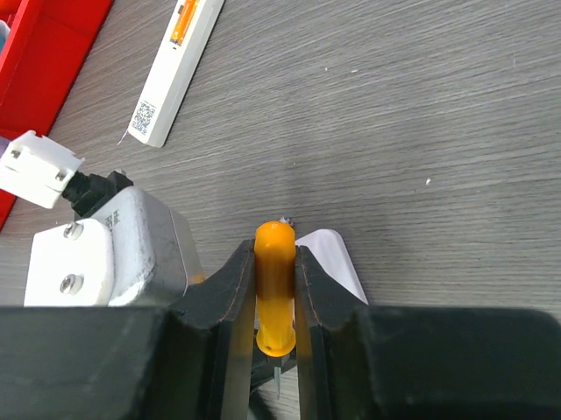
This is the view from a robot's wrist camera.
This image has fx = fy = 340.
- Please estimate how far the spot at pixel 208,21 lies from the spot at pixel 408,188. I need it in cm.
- roughly 22.4 centimetres
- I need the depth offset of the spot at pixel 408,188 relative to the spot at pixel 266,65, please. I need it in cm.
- Just about -6.4 centimetres.
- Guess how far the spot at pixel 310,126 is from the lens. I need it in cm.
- It's 24.5 centimetres away.
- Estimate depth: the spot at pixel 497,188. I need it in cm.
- Estimated at 18.2 centimetres.
